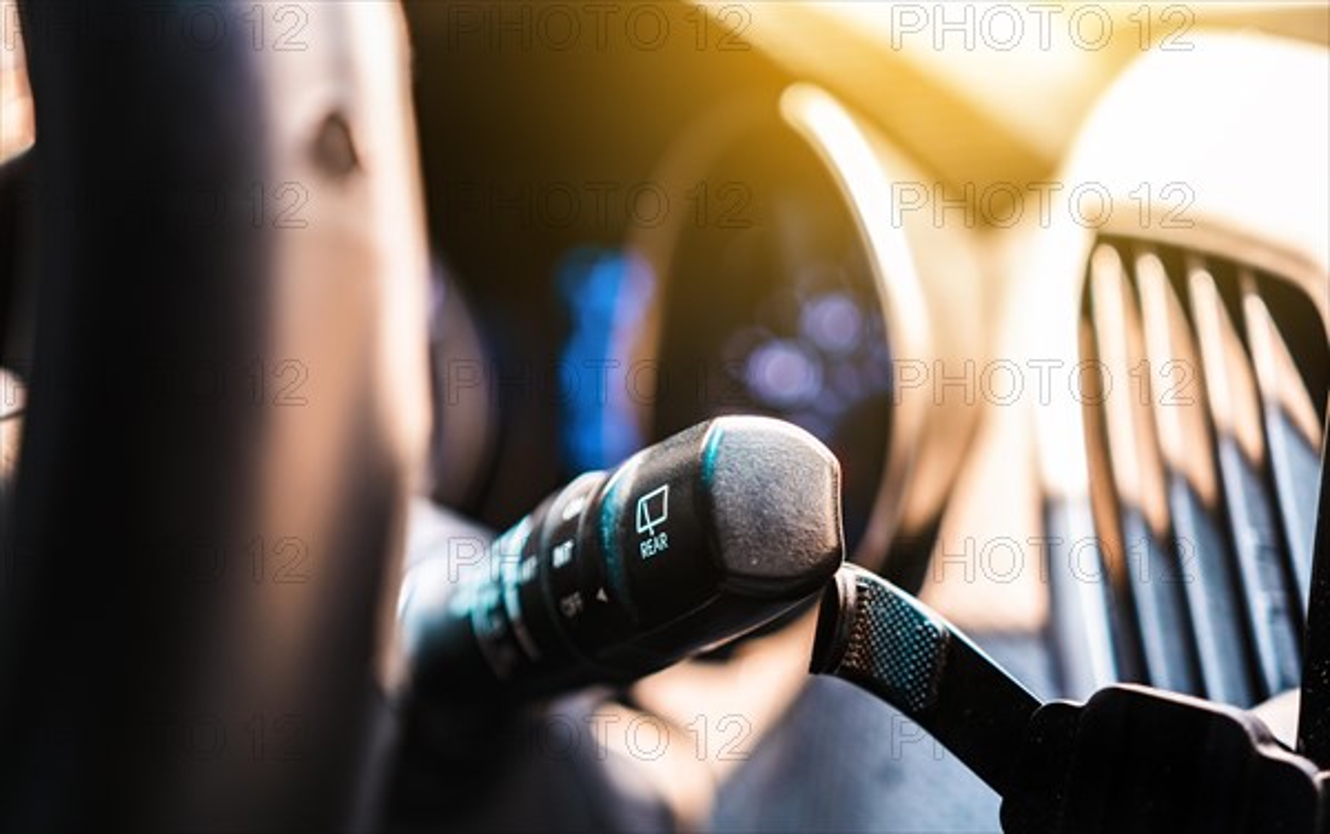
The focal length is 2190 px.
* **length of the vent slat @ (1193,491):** 0.10 m
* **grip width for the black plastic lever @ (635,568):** 0.03 m
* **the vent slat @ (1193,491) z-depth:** 0.50 m
